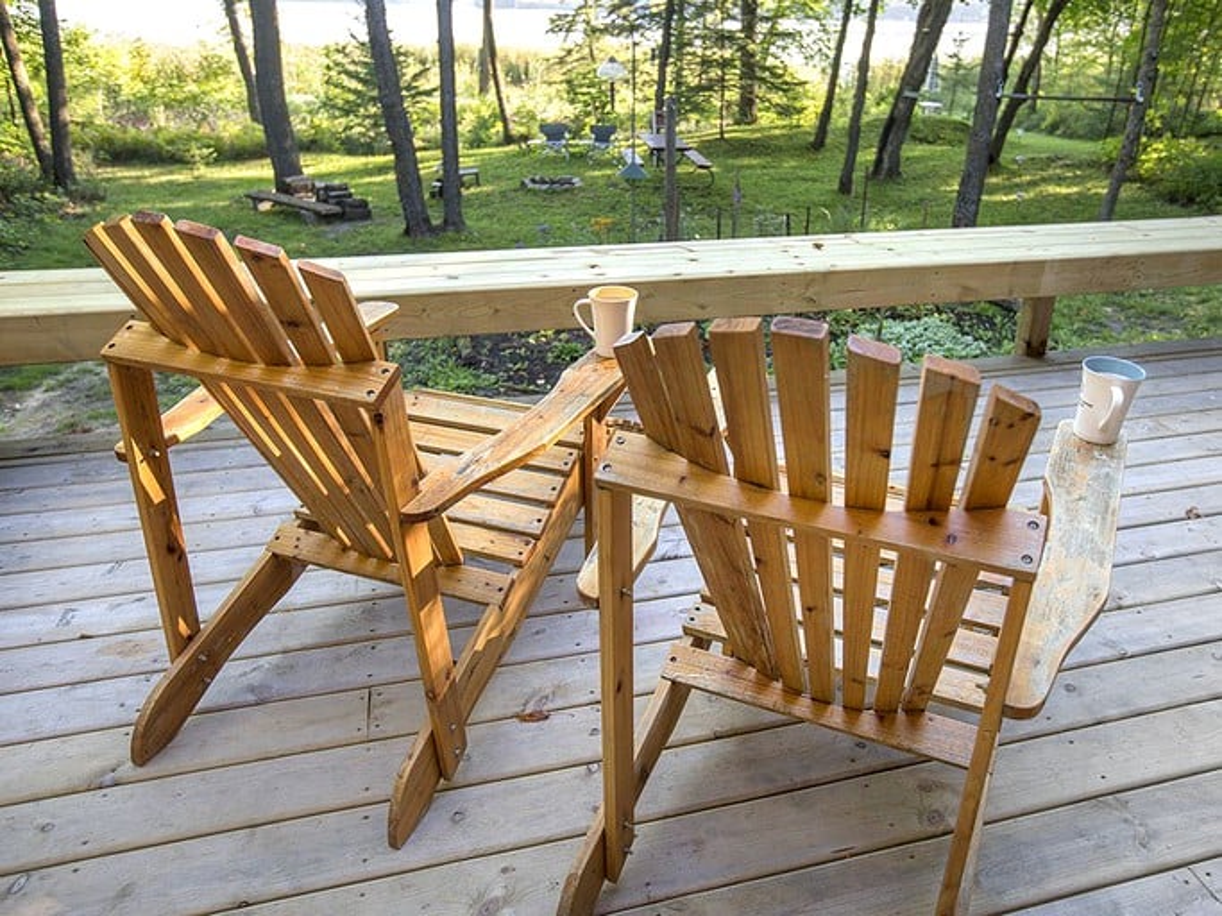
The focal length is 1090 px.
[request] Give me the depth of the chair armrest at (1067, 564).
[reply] 126.1 centimeters
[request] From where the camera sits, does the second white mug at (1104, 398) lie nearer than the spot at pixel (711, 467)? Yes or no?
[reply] No
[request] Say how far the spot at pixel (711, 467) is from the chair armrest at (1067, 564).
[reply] 48.3 centimeters
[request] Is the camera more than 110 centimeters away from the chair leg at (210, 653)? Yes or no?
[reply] Yes
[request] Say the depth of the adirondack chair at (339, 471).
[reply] 138.1 centimeters
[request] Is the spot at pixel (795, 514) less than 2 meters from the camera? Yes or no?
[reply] Yes
